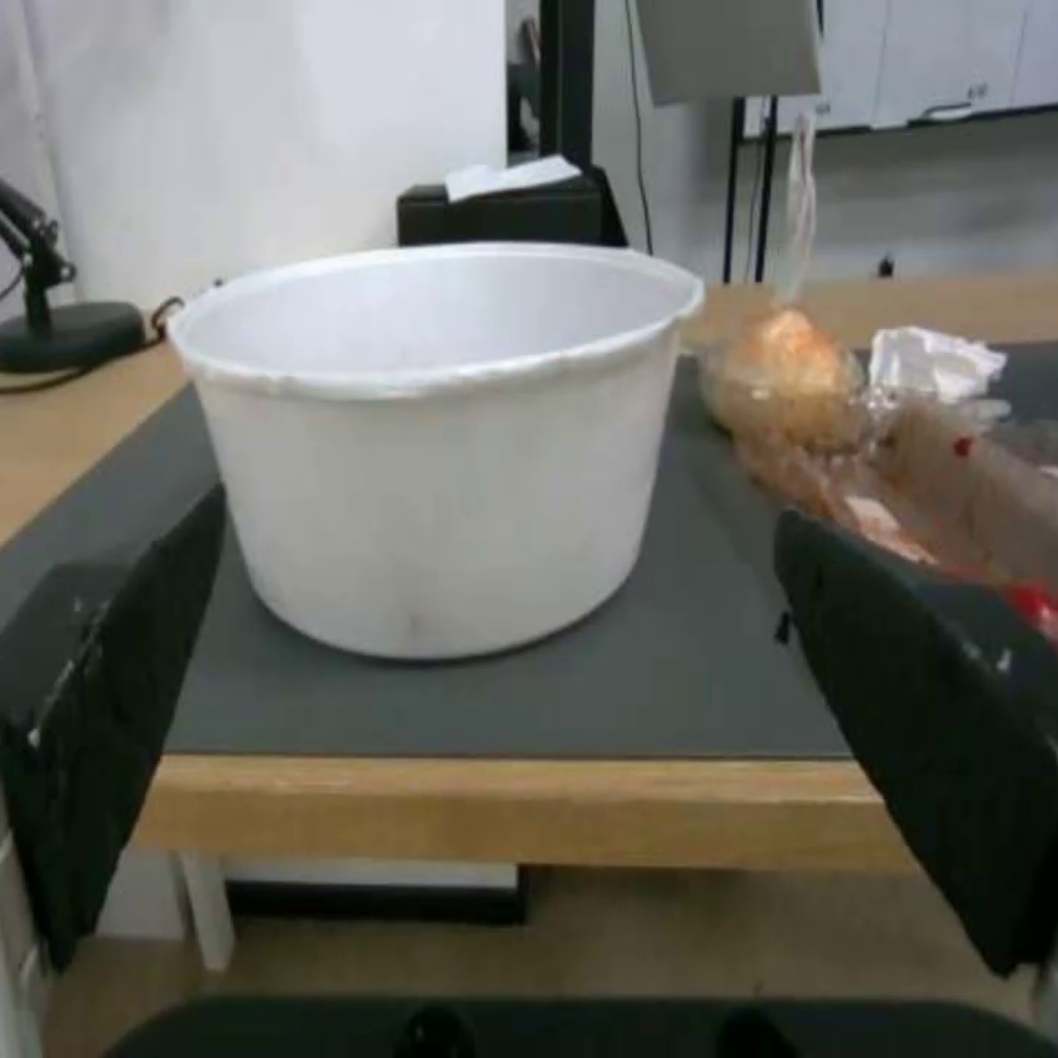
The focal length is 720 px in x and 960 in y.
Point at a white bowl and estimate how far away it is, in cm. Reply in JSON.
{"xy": [441, 443], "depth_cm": 23.0}
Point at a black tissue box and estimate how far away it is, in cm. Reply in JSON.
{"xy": [503, 207], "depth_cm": 66.3}
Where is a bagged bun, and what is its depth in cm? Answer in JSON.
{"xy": [785, 373], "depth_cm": 40.3}
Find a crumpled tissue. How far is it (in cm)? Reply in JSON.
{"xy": [930, 362], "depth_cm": 42.1}
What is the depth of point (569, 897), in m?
1.164
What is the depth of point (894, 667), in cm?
9.5
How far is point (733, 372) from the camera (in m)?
0.409
